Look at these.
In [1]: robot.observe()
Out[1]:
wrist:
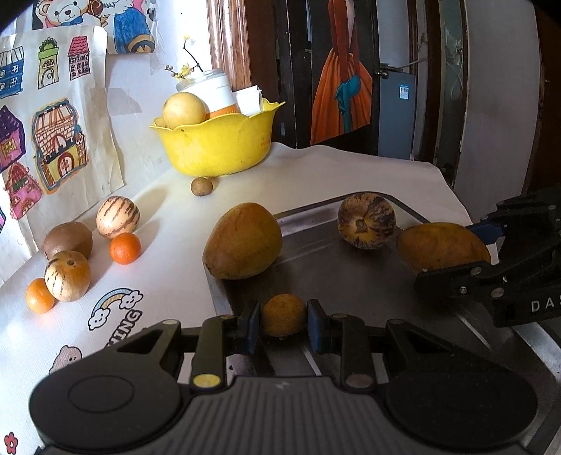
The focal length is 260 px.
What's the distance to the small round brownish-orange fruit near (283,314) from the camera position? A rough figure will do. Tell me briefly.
Depth: 14 cm.
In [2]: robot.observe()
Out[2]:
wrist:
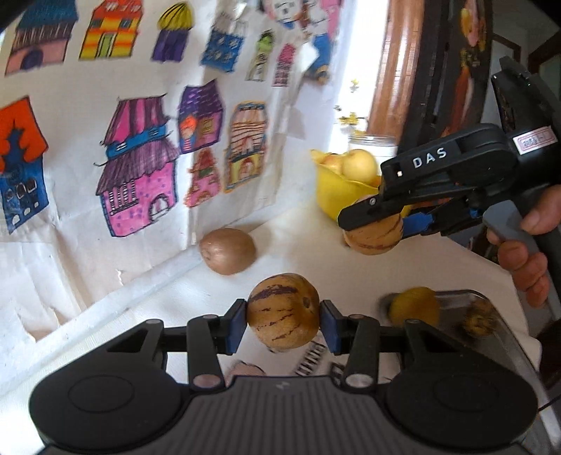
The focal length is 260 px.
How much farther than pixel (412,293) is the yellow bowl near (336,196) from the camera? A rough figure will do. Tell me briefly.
Roughly 16 cm.
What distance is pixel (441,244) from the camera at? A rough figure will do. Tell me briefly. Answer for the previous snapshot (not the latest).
Pixel (441,244) sits about 14 cm away.
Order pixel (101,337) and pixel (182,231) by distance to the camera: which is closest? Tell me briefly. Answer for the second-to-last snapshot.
pixel (101,337)
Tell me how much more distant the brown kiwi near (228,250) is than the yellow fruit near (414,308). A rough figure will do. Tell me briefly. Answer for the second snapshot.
by 5 cm
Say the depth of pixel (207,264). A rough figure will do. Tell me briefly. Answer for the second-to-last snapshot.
Depth: 18 cm.
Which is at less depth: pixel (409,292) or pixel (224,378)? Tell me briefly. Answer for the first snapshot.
It looks like pixel (224,378) is nearer.
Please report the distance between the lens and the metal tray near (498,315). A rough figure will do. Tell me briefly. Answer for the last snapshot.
Roughly 22 cm from the viewpoint.
